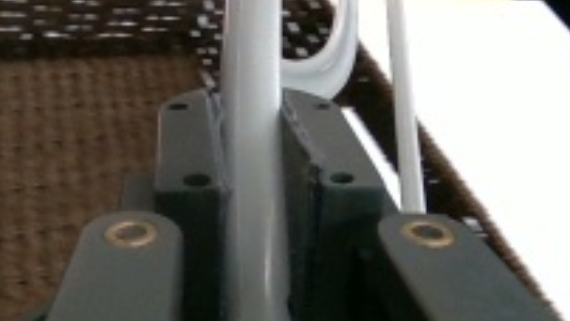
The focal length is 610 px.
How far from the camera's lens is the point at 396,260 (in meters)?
0.072

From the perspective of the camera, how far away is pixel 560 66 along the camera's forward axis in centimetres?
72.1

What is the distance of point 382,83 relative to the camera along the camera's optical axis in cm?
30.3

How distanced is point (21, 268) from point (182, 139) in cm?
22.1

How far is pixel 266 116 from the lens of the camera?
9.9cm

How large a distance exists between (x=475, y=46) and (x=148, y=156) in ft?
1.363

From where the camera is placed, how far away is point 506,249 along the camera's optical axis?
0.861 feet

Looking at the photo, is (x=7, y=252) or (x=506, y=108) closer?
(x=7, y=252)

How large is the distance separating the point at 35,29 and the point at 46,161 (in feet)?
0.315

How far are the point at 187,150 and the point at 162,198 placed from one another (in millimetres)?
12

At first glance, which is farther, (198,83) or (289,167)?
(198,83)

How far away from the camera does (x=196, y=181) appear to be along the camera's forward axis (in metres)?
0.084

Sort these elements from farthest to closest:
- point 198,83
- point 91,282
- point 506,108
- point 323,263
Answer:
point 506,108 > point 198,83 > point 323,263 > point 91,282

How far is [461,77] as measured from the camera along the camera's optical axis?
0.596m

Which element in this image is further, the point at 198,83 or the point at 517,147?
the point at 517,147

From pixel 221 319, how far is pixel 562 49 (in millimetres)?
759

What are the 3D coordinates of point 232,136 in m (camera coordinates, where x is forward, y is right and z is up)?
(0.098, -0.009, 0.004)

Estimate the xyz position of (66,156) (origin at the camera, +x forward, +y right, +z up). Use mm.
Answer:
(332, -122, 3)

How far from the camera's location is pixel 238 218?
91 mm

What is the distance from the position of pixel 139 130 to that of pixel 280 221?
0.292 metres

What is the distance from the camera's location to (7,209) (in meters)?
0.294

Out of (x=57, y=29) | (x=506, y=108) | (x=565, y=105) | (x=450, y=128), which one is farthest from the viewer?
(x=565, y=105)

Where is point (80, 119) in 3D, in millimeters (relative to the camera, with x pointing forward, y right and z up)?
(353, -121, 24)
